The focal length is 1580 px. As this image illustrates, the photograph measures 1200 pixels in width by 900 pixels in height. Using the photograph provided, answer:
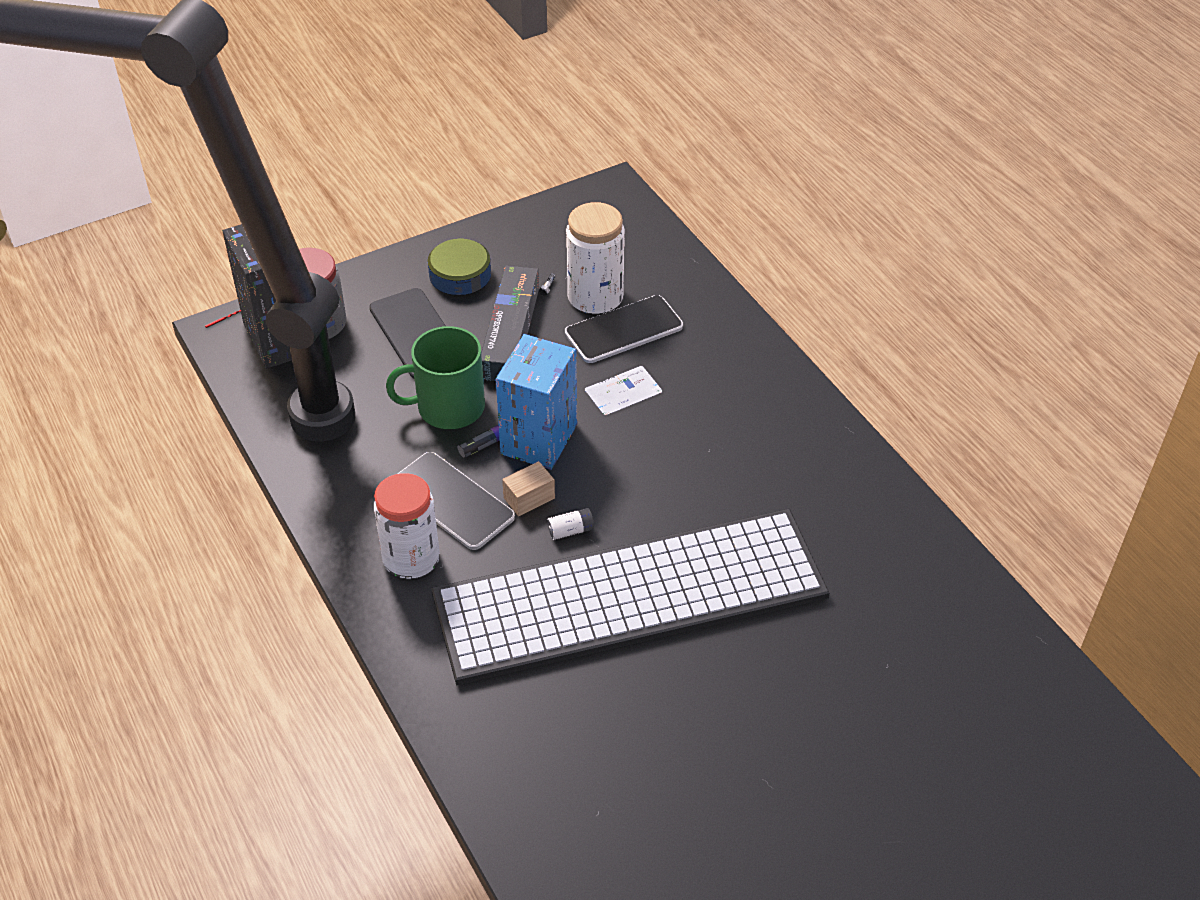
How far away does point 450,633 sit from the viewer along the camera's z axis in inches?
68.82

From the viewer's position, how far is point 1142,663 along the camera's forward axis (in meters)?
2.312

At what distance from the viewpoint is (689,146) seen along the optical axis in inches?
151.13

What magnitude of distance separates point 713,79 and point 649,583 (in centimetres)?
249.7

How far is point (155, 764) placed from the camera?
2.690m

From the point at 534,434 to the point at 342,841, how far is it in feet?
3.367

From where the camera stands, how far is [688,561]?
5.959ft

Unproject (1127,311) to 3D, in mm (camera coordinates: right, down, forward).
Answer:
(1155, -303, 3450)

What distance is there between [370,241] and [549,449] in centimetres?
182.5

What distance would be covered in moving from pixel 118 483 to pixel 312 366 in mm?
1383

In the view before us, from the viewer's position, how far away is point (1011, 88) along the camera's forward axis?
400.2 centimetres

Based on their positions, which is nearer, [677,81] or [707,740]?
[707,740]

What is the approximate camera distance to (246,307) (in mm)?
2014

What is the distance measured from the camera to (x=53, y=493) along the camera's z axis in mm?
3094

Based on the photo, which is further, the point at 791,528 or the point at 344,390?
the point at 344,390

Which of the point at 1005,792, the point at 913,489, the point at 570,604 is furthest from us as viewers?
the point at 913,489

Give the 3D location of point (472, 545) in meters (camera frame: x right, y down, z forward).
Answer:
(-0.149, 0.111, 1.839)
